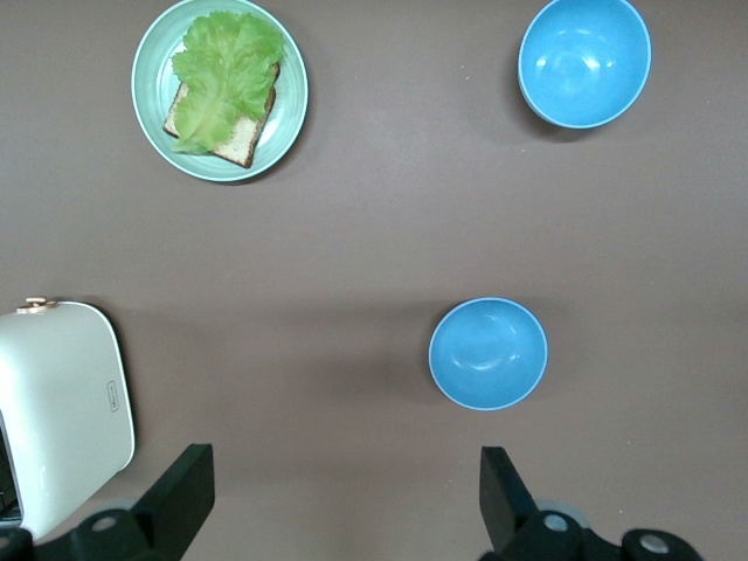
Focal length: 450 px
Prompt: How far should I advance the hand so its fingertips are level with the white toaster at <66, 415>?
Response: About 0.30 meters along the axis.

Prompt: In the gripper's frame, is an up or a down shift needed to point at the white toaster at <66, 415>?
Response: Shift down.

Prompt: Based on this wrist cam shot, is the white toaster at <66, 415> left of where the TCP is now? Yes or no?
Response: yes

